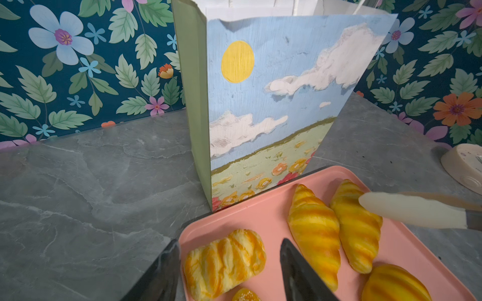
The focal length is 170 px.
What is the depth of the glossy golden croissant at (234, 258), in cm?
21.2
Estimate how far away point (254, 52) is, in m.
0.132
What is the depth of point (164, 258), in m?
0.078
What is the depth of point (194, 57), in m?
0.147
